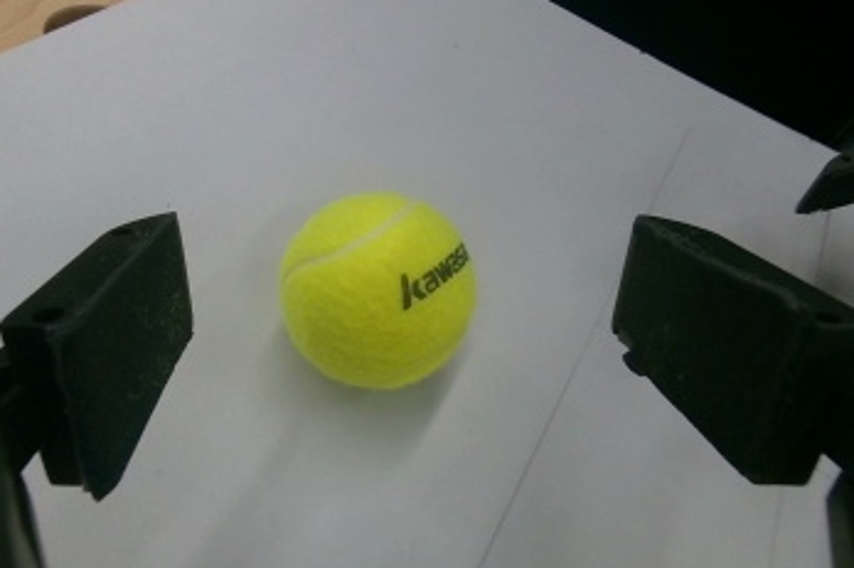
Question: Could you tell me the width of the yellow-green tennis ball, in centimeters?
Answer: 6.1 centimetres

Question: Please report the distance between the lens and the yellow-green tennis ball. Use centimeters.
Answer: 15.3 centimetres

